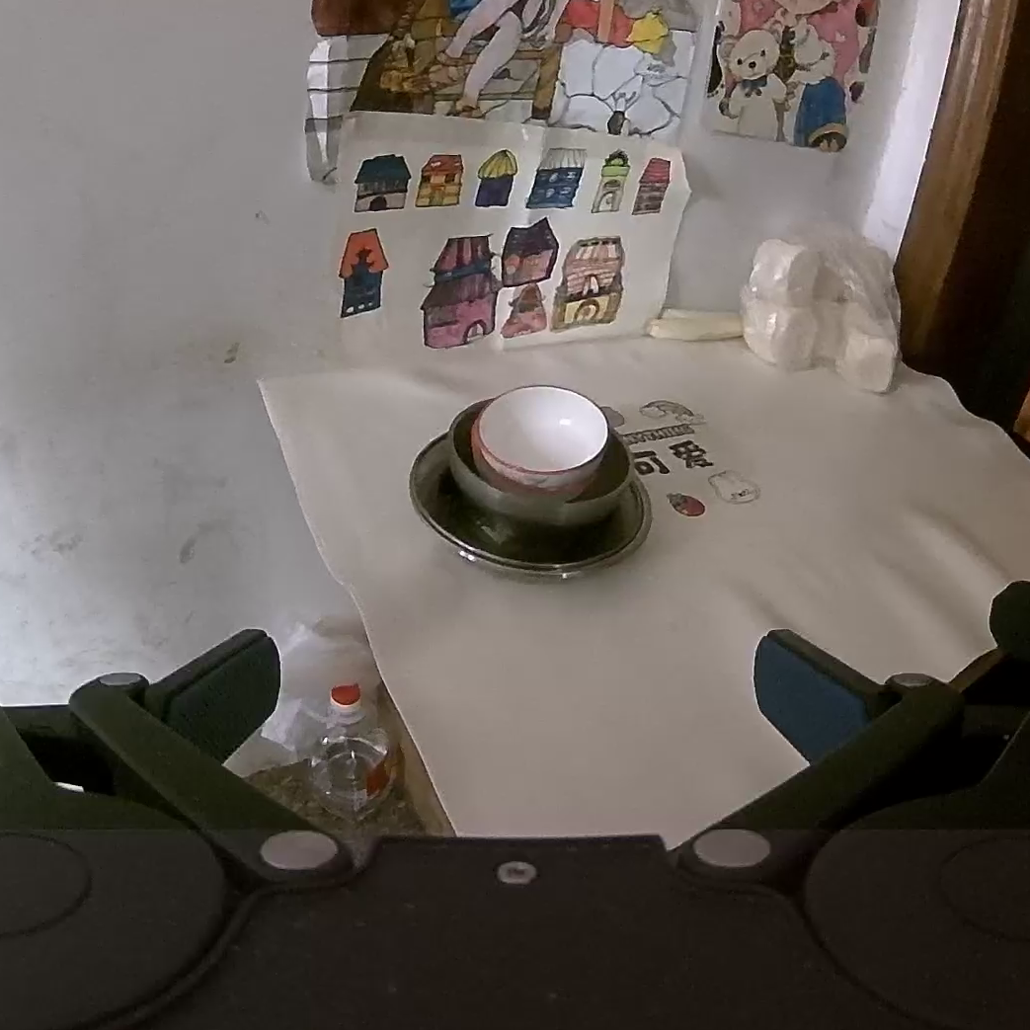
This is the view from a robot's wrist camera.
| breadth of the white bowl near (x=544, y=435) (centimetres) | 9.0 |
| sensor-to-metal plate near (x=511, y=547) distance (centimetres) | 47.7 |
